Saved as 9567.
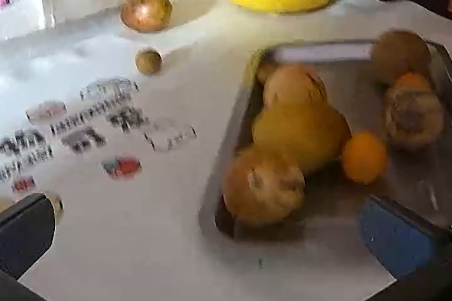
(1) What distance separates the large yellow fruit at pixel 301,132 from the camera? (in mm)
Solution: The z-distance from the camera to the large yellow fruit at pixel 301,132 is 308 mm.
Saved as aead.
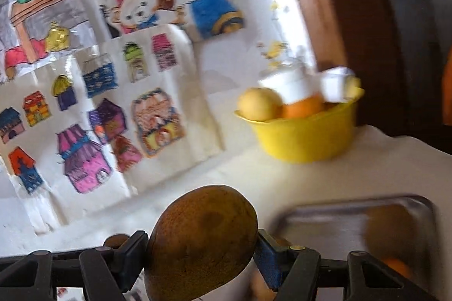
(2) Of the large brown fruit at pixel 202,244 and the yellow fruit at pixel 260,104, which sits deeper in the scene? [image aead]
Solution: Measured from the camera, the farther of the large brown fruit at pixel 202,244 and the yellow fruit at pixel 260,104 is the yellow fruit.
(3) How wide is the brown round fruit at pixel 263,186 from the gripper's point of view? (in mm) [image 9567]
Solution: The span of the brown round fruit at pixel 263,186 from edge to edge is 50 mm.
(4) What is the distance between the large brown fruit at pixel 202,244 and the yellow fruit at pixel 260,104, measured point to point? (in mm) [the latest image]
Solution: In the real scene, the large brown fruit at pixel 202,244 and the yellow fruit at pixel 260,104 are separated by 321 mm, point to point.
